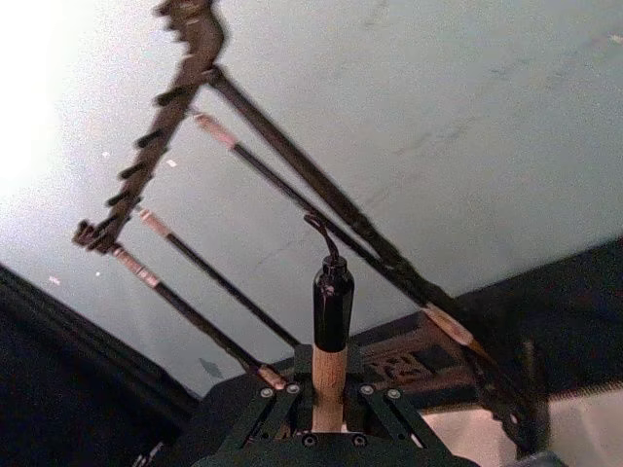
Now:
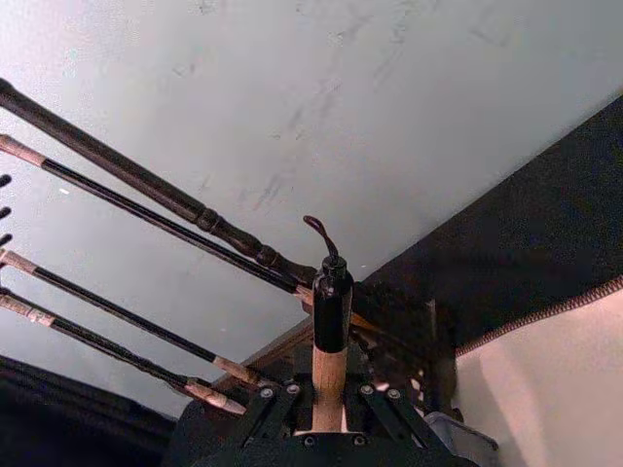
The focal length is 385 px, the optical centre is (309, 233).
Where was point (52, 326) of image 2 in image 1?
[156, 288]
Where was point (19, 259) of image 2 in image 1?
[159, 221]
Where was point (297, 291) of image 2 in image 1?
[427, 306]
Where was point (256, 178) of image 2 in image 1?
[362, 188]
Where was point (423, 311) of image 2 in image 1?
[521, 350]
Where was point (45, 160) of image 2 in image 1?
[237, 142]
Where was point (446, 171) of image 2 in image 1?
[556, 218]
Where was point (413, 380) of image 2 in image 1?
[511, 415]
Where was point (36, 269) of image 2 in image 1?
[170, 233]
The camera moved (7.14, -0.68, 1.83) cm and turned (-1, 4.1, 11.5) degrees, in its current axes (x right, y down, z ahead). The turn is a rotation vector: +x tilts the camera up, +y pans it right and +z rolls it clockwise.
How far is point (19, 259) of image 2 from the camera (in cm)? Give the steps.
Match in image 1: (159, 221)
Lens distortion: small
With the camera's turn undone = (159, 221) rotated by (1, -4.1, -11.5) degrees = (126, 248)
Shift in x = 126 - 19 = 107 px
Pixels from centre = 126 - 309 = -183 px
Depth = (focal length * move right - pixels from centre * move ahead) / shift = (385 * 7.14 - (-183) * 1.83) / 107 = (2748.9 - (-334.89)) / 107 = 3083.79 / 107 = 28.8 cm
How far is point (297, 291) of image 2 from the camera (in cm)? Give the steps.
Match in image 1: (427, 306)
Lens distortion: small
With the camera's turn undone = (427, 306) rotated by (1, -4.1, -11.5) degrees = (409, 276)
Shift in x = 409 - 297 = 112 px
Pixels from centre = 409 - 309 = 100 px
Depth = (focal length * move right - pixels from centre * move ahead) / shift = (385 * 7.14 - 100 * 1.83) / 112 = (2748.9 - 183) / 112 = 2565.9 / 112 = 22.9 cm
